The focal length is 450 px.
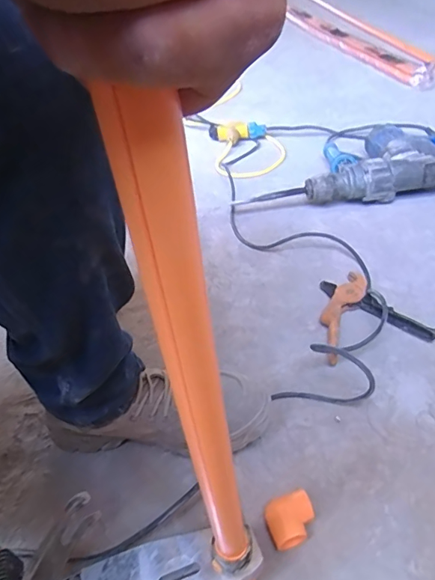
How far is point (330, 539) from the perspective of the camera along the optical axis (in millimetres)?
456

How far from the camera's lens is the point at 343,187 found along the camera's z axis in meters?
0.919

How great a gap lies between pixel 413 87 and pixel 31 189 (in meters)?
1.580

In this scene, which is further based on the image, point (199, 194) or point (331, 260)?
point (199, 194)

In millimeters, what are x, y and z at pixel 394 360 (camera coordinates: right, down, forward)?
(256, 102, 633)

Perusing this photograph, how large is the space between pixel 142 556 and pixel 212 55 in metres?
0.407

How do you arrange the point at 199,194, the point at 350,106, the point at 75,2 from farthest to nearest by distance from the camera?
the point at 350,106 > the point at 199,194 > the point at 75,2

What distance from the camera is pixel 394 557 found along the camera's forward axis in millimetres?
435

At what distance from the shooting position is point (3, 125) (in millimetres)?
225

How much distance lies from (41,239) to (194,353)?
13.8cm

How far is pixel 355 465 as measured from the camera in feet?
1.697

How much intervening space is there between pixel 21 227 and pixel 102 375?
193 millimetres

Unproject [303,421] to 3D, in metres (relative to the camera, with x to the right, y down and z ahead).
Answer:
(0.113, 0.173, 0.574)

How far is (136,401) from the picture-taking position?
1.637ft

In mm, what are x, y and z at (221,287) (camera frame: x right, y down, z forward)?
(8, -2, 791)

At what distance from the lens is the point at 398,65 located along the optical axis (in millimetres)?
1589

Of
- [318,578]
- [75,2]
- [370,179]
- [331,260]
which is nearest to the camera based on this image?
[75,2]

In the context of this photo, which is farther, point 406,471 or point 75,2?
point 406,471

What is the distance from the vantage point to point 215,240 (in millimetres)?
909

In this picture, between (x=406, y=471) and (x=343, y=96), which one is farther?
(x=343, y=96)

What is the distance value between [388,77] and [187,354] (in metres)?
1.673

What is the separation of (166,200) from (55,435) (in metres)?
0.506

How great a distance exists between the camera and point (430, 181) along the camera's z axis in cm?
91.6
